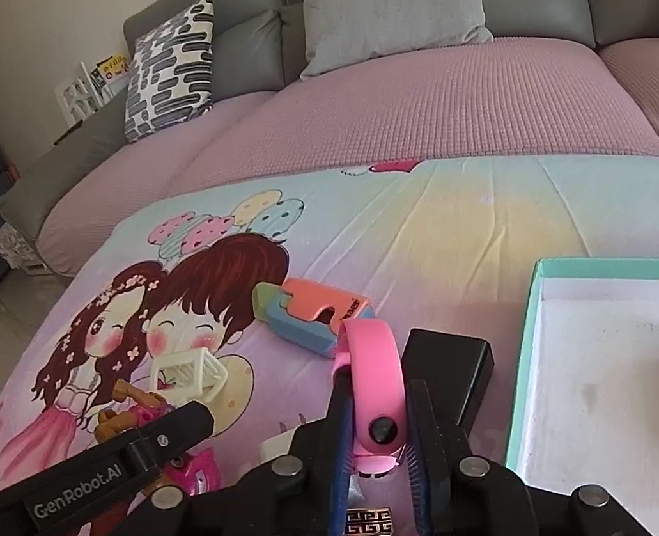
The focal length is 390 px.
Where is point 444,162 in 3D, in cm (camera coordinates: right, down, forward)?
(10.7, -10.1, 35.4)

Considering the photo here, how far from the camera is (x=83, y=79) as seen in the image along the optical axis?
145.7 cm

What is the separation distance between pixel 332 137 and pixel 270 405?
0.373m

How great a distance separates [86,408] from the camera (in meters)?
0.285

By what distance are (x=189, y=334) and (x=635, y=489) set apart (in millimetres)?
309

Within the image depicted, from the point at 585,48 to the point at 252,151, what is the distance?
2.219ft

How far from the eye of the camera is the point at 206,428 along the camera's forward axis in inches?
6.69

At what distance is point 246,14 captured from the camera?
0.974 m

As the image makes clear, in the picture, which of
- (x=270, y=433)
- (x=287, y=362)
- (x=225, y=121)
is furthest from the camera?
(x=225, y=121)

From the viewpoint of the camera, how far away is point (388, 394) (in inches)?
4.08

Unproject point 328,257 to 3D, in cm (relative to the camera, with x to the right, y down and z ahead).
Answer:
(-0.1, -0.8, 30.1)

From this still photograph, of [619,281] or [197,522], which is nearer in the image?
[197,522]

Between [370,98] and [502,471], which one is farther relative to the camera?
[370,98]

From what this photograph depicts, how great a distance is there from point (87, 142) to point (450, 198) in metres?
1.415

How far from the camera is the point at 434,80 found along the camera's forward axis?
1.734 feet

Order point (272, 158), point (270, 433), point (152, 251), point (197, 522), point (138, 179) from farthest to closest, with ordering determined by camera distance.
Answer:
point (138, 179), point (272, 158), point (152, 251), point (270, 433), point (197, 522)

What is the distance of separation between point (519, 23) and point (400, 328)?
77.7 cm

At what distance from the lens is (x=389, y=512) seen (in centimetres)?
14.5

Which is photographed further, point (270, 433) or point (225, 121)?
point (225, 121)

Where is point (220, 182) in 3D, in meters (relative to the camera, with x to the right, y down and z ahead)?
(-0.160, -0.124, 0.548)

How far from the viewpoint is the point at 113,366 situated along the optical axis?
312 millimetres

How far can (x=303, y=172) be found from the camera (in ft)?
1.494

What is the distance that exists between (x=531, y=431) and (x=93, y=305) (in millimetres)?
441
